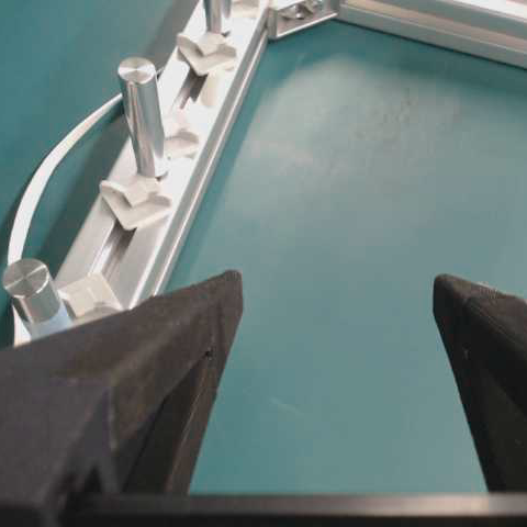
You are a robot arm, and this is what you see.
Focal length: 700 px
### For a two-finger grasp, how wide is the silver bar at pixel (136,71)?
11 millimeters

